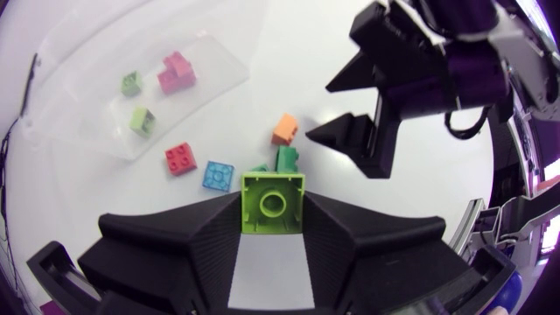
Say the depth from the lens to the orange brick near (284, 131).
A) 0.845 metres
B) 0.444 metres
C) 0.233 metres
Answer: C
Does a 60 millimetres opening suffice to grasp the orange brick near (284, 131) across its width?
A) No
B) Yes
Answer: B
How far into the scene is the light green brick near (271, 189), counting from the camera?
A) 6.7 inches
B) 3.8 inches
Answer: B
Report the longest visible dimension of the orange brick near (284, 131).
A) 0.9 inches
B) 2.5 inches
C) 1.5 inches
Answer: C
